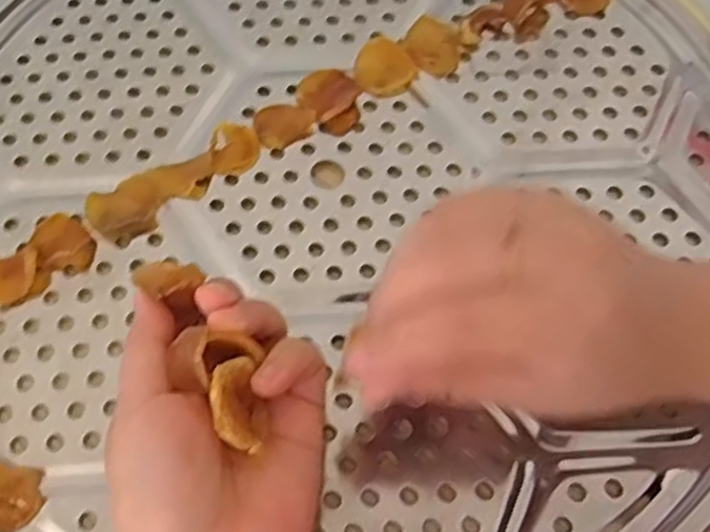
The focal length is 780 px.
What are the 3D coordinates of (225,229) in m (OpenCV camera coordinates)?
(-0.065, -0.018, 0.386)

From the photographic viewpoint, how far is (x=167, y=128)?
413 mm

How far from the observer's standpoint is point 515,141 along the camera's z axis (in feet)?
1.364

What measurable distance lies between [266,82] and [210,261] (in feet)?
0.373

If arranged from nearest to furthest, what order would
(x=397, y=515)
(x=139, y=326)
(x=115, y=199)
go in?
(x=139, y=326) → (x=397, y=515) → (x=115, y=199)

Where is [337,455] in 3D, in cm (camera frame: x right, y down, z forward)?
(-0.8, 8.3, 33.8)

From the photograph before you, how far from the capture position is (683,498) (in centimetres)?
33.6

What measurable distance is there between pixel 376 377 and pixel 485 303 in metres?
0.043

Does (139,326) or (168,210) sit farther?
(168,210)

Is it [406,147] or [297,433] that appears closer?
[297,433]

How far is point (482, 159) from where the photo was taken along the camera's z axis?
0.411 metres

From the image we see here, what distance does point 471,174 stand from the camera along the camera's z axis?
40.8 cm

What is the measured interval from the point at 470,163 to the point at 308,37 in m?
0.121

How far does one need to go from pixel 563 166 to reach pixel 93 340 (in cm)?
25.1

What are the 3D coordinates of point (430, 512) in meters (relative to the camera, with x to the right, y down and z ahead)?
(0.032, 0.105, 0.332)

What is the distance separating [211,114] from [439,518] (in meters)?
0.237

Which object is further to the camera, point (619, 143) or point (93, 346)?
point (619, 143)

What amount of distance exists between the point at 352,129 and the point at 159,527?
232mm

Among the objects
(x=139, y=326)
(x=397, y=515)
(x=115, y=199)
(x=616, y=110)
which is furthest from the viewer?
(x=616, y=110)

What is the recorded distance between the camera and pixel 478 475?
0.338m

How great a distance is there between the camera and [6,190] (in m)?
0.394

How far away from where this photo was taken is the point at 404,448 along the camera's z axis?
0.342m

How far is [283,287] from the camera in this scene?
0.374 m
